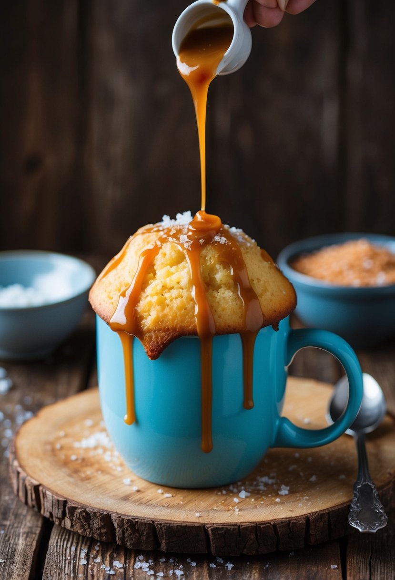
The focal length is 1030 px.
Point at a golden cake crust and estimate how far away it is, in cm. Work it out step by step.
Pixel: (177, 288)
Endpoints: (91, 290), (292, 286)
Size in pixels = sqrt((292 - 91)**2 + (290 - 286)**2) = 201 px
Actual size ~ 9.0 cm
Depth = focal length * actual size / size in pixels = 1030 * 9.0 / 201 = 46.1 cm
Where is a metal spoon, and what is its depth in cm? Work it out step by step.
Pixel: (361, 426)
Endpoints: (363, 373), (368, 531)
Size in pixels = sqrt((368 - 363)**2 + (531 - 373)**2) = 158 px
Actual size ~ 7.7 cm
Depth = focal length * actual size / size in pixels = 1030 * 7.7 / 158 = 50.2 cm
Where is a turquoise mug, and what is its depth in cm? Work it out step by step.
Pixel: (231, 421)
Endpoints: (106, 419), (360, 384)
Size in pixels = sqrt((360 - 106)**2 + (419 - 384)**2) = 256 px
Actual size ~ 11.7 cm
Depth = focal length * actual size / size in pixels = 1030 * 11.7 / 256 = 47.1 cm
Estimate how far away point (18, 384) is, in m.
0.627
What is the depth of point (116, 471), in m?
0.491
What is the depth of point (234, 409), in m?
0.460
